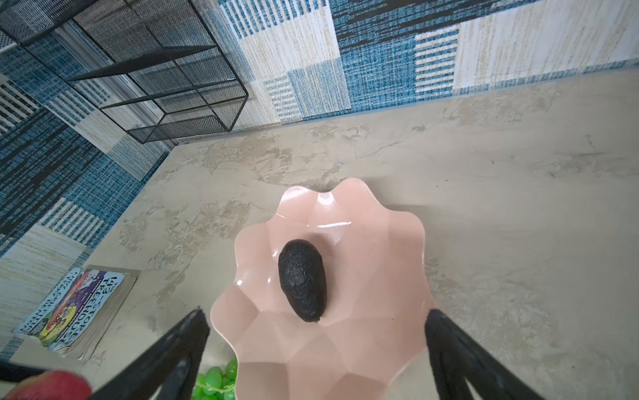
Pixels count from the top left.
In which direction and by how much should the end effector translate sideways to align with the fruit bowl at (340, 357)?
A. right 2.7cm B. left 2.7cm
A. right 2.7cm
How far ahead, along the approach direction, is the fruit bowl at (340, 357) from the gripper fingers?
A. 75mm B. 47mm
A. 75mm
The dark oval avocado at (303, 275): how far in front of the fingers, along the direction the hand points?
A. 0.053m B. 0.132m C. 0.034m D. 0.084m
B. 0.132m
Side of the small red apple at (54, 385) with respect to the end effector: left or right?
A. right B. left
B. left
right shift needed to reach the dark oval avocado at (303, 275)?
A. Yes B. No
B. No
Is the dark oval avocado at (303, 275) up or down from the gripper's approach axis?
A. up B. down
B. down
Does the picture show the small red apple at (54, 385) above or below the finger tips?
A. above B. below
B. below
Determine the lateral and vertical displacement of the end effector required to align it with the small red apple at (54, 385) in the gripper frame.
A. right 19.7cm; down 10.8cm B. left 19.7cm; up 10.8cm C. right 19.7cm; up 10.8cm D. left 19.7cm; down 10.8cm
D. left 19.7cm; down 10.8cm
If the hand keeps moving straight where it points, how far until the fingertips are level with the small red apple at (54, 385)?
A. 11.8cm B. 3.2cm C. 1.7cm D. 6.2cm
B. 3.2cm
